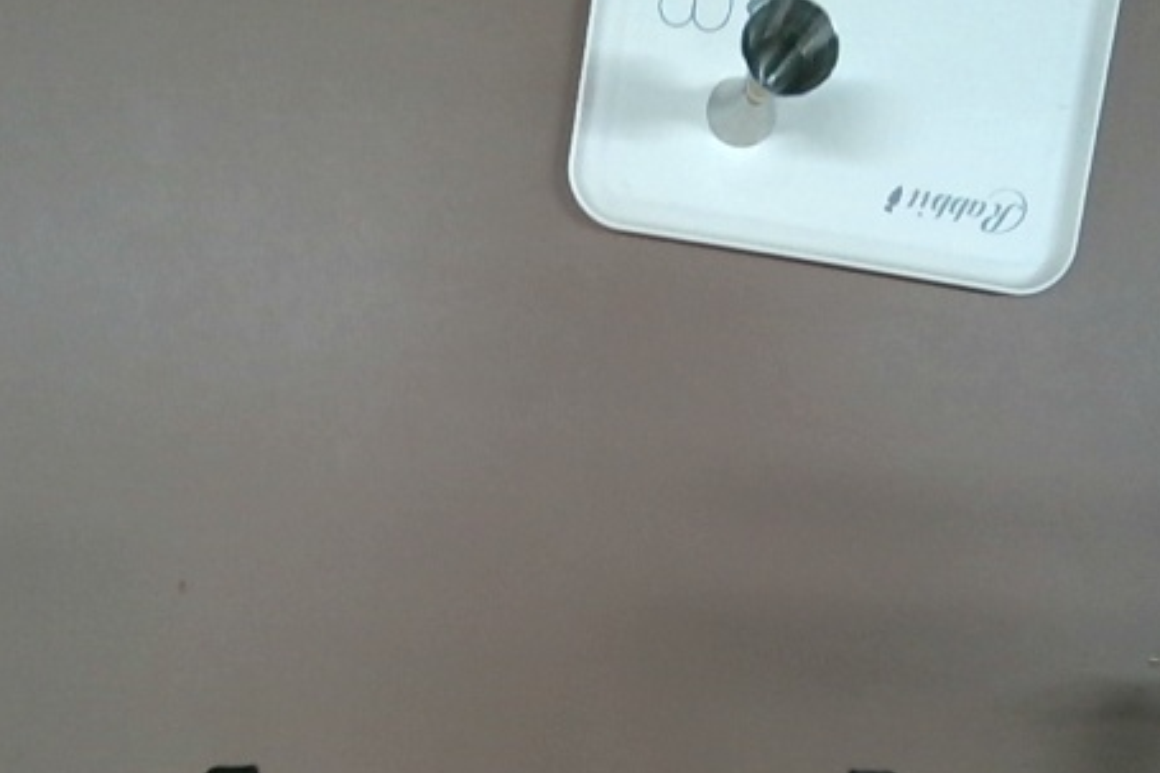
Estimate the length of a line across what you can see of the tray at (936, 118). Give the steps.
Real size: about 31.3 cm
Opposite edges: (586, 23), (1102, 111)
Size in the image = sqrt((1102 - 586)^2 + (111 - 23)^2) = 523 px
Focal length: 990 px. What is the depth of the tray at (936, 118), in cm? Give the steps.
Depth = focal length * real size / size in the image = 990 * 31.3 / 523 = 59.2 cm
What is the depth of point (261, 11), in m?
0.552
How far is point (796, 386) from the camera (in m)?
0.596
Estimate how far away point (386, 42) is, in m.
0.559
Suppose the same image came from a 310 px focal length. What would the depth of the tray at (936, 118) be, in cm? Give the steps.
Depth = focal length * real size / size in the image = 310 * 31.3 / 523 = 18.6 cm
